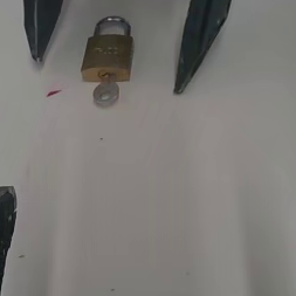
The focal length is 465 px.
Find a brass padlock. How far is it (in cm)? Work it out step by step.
Location: (108, 53)
Opposite edges: (85, 49), (132, 49)
Size in the image = 132 - 85 = 47 px
Real size ~ 2.2 cm
Depth = focal length * real size / size in the image = 465 * 2.2 / 47 = 21.8 cm
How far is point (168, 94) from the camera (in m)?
0.210
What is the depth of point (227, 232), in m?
0.173
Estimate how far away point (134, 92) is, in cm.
21.3
